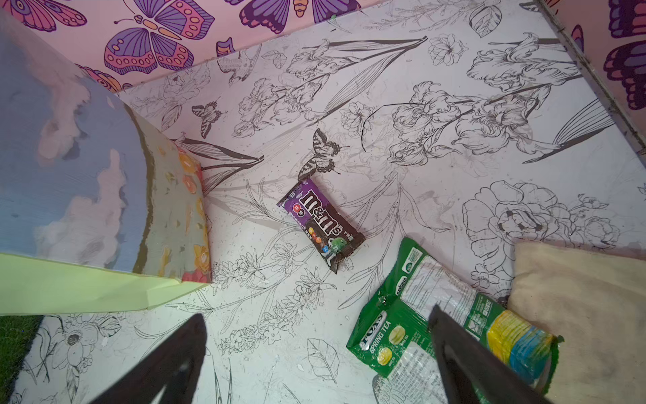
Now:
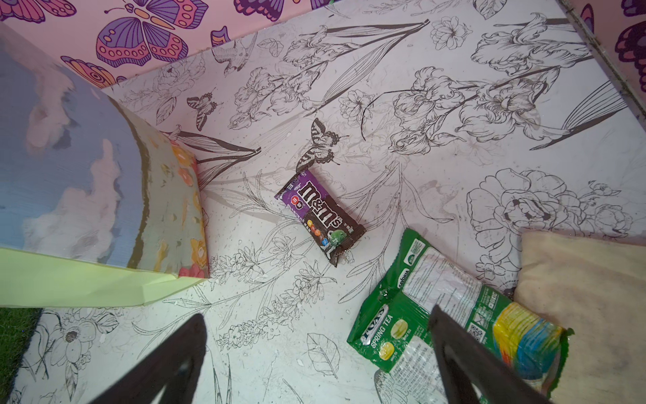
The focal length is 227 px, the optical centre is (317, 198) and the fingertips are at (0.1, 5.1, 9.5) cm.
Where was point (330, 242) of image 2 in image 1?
[331, 249]
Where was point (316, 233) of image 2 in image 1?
[317, 240]
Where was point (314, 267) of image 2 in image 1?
[315, 273]
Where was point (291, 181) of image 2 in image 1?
[293, 189]
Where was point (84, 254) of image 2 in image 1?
[92, 259]
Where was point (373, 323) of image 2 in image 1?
[371, 328]
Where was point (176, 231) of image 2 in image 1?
[179, 237]
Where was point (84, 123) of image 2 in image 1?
[93, 134]
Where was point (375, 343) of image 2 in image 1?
[374, 349]
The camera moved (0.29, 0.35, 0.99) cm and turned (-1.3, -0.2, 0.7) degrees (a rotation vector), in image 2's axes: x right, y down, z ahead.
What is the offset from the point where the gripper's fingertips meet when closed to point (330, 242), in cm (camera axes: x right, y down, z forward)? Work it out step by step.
Same point in image 1: (331, 249)
Lens distortion: small
Corrected for the turn = (331, 249) rotated by (1.3, 0.2, -0.7) degrees = (332, 243)
Shift in x = 332 - 330 = 2 px, too small to triangulate
Estimated depth ≈ 28.0 cm
Right of the camera ≈ 1.6 cm
Down from the camera ≈ 5.1 cm
Offset = (right, down, depth) - fingertips = (1.6, 5.1, 28.0) - (0.1, 5.1, 9.5) = (1.5, 0.0, 18.5) cm
Between the fingers? no
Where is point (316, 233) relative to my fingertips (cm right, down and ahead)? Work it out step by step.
Same point in image 1: (317, 240)
Lens distortion: small
Corrected for the turn = (317, 240) rotated by (1.3, 0.2, -0.7) degrees = (318, 235)
Shift in x = 318 - 316 = 2 px, too small to triangulate
Estimated depth ≈ 28.8 cm
Right of the camera ≈ -0.1 cm
Down from the camera ≈ 4.1 cm
Offset = (right, down, depth) - fingertips = (-0.1, 4.1, 28.8) - (0.1, 5.1, 9.5) = (-0.2, -1.0, 19.3) cm
Between the fingers? no
